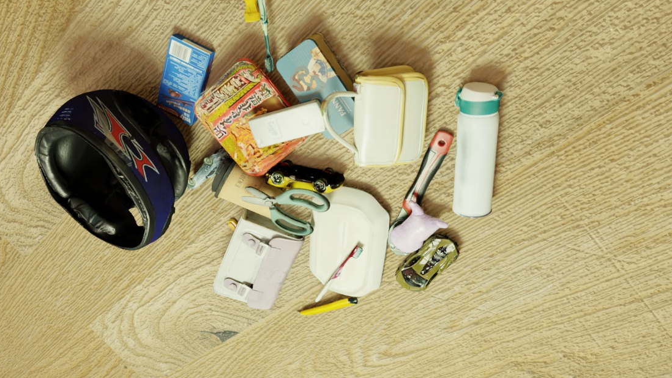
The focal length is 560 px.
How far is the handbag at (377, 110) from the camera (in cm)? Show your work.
Edge pixels: (321, 109), (427, 109)
True span across the view ≈ 17.7 cm
Span in the image = 427 - 321 = 106 px
Distance = focal length × true span / span in the image = 560 × 17.7 / 106 = 93.5 cm
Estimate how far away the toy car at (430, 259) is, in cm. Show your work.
Edge pixels: (402, 286), (451, 239)
True span across the view ≈ 13.2 cm
Span in the image = √((451 - 402)² + (286 - 239)²) = 68 px
Distance = focal length × true span / span in the image = 560 × 13.2 / 68 = 108.7 cm
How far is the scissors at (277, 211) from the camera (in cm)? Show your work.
Edge pixels: (242, 199), (312, 225)
True span across the view ≈ 14.5 cm
Span in the image = √((312 - 242)² + (225 - 199)²) = 75 px
Distance = focal length × true span / span in the image = 560 × 14.5 / 75 = 108.3 cm
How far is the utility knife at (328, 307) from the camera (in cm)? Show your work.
Edge pixels: (301, 314), (357, 299)
True span across the view ≈ 12.9 cm
Span in the image = √((357 - 301)² + (314 - 299)²) = 58 px
Distance = focal length × true span / span in the image = 560 × 12.9 / 58 = 124.6 cm
